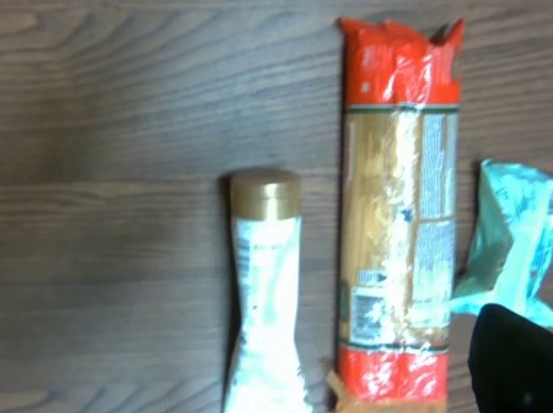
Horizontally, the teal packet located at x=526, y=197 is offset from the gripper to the right.
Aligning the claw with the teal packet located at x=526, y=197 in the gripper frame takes 0.237 m to the right and 0.108 m down.
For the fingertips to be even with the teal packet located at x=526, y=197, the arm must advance 0.240 m.
